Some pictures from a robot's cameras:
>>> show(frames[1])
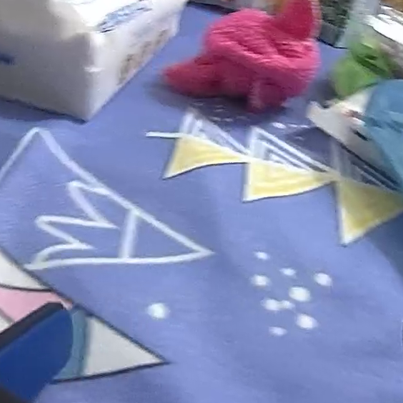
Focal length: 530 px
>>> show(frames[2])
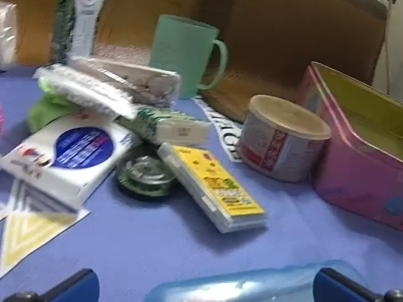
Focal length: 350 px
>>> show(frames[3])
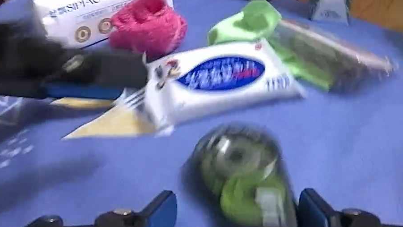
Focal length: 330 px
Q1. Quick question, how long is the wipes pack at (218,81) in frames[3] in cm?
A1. 10.5 centimetres

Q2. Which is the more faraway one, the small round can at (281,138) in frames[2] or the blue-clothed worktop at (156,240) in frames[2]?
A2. the small round can

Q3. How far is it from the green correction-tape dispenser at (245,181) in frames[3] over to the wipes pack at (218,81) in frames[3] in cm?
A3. 11.2 centimetres

